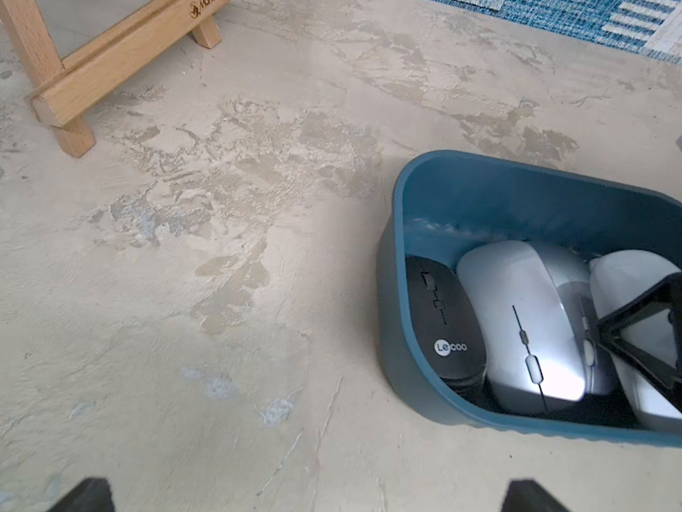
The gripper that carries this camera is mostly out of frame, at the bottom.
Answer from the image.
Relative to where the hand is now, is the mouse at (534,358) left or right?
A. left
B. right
B
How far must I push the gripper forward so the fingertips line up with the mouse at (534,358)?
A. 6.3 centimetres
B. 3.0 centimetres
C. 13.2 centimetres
C
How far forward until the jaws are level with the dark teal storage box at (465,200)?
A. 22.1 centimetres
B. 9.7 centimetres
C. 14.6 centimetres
A
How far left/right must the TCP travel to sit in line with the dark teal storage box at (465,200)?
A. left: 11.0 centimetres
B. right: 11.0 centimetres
B
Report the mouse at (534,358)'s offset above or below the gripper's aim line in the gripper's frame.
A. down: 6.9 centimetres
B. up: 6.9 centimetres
A
